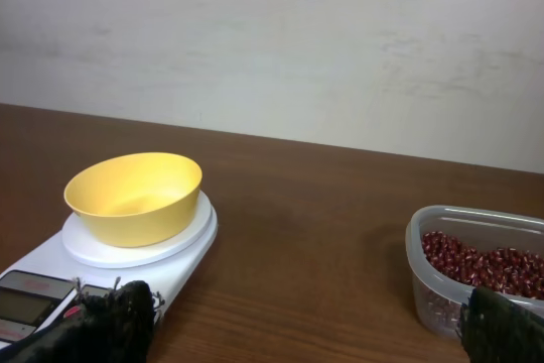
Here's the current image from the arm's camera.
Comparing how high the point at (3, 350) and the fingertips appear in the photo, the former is lower.
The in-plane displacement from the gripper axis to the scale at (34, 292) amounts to 23 cm to the left and 13 cm down.
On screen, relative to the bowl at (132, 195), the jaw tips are lower.
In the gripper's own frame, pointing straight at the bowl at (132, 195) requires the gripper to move down.
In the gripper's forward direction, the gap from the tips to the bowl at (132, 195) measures 25 cm.
